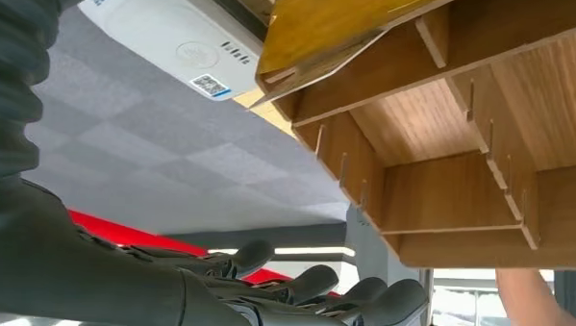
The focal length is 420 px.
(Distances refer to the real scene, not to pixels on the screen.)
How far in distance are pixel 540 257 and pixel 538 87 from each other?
96mm

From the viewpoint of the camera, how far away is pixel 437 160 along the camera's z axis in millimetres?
275

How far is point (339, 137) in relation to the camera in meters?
0.272

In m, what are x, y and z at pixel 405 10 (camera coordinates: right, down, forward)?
(0.048, -0.062, 0.168)

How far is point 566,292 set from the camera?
9.590 feet

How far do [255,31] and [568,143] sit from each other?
0.199 metres

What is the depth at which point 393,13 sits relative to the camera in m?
0.172

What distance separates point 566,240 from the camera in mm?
218

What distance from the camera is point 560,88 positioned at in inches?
8.00

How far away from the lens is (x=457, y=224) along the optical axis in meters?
0.244

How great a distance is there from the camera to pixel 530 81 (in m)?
0.208

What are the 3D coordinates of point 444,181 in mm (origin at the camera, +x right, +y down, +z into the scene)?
(103, 12, 264)

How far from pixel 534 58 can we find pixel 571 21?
6.0 cm

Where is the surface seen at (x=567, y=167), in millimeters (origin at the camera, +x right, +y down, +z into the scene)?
(166, 3, 233)

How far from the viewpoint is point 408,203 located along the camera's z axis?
0.278 meters
